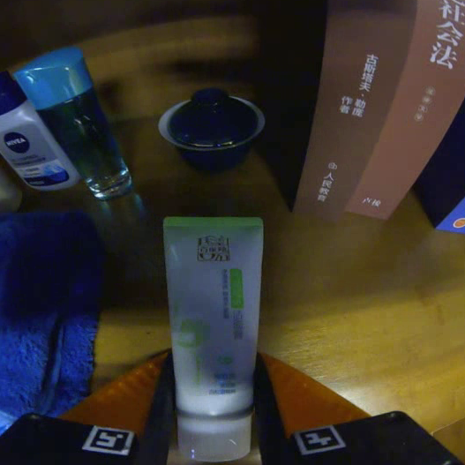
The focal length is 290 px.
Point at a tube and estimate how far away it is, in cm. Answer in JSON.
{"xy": [212, 245], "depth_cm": 10.9}
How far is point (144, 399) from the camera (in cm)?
9.1
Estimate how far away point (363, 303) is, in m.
0.155
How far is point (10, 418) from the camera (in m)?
0.096
